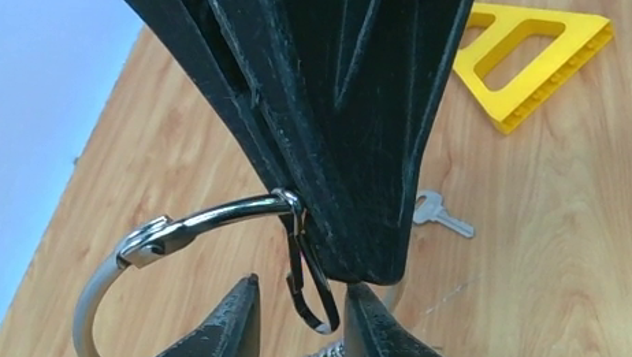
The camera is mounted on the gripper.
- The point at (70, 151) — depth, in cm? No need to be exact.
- About 71 cm.
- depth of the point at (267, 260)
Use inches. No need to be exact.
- About 17 in.
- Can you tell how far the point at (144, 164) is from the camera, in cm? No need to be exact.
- About 61 cm.
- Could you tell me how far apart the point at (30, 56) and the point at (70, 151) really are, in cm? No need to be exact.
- About 11 cm.
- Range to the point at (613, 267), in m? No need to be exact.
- About 0.31 m.
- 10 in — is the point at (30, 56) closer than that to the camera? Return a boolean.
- False
